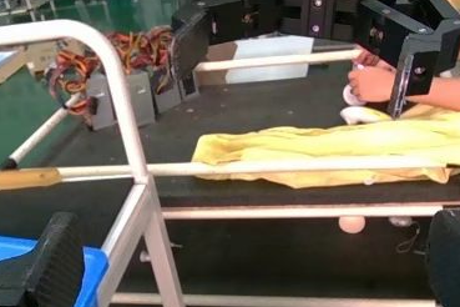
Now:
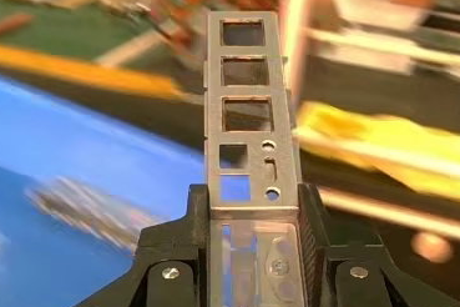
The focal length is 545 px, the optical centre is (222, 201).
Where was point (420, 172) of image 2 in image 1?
[297, 172]
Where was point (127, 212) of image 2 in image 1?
hidden
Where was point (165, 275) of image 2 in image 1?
moved
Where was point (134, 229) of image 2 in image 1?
out of view
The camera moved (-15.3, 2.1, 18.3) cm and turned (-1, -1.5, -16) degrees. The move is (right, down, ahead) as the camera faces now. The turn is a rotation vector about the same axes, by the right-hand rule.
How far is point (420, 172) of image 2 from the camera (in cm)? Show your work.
Match in image 1: (297, 172)
Lens distortion: small
Without the rotation = (297, 172) rotated by (1, 1.5, 16) degrees = (318, 186)
Disparity in x = 318 - 420 = -102 px
Pixels from centre = 318 - 222 = 96 px
Depth = (focal length * move right - pixels from centre * move ahead) / disparity = (545 * (-15.3) - 96 * 18.3) / (-102) = (-8338.5 - 1756.8) / (-102) = -10095.3 / (-102) = 99.0 cm
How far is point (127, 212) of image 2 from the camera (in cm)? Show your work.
Match in image 1: hidden, so can't triangulate
Depth by eye ~ 38.2 cm
